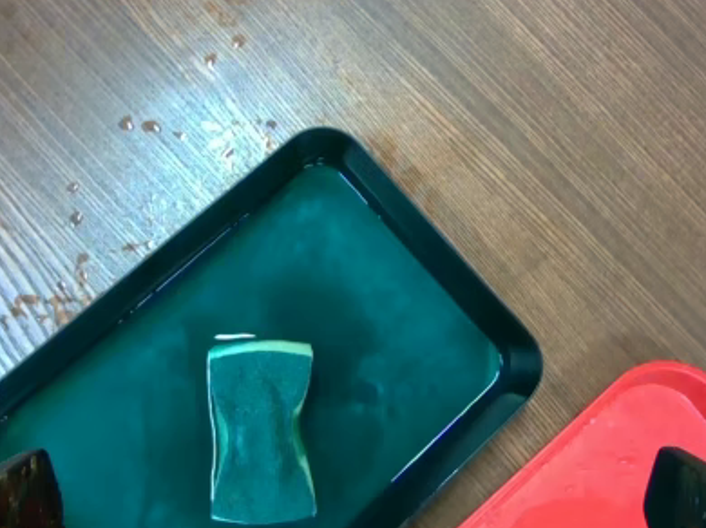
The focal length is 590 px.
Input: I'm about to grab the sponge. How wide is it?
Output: 1.7 inches
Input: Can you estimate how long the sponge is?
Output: 3.6 inches
